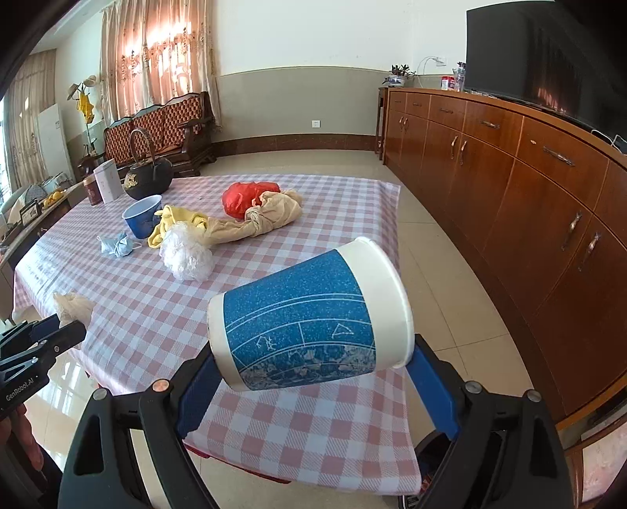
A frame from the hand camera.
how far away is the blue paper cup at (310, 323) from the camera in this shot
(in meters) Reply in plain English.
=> The blue paper cup at (310, 323) sits 0.094 m from the camera.
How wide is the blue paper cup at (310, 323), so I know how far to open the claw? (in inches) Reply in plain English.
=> To fit around the blue paper cup at (310, 323), the fingers should spread 2.2 in.
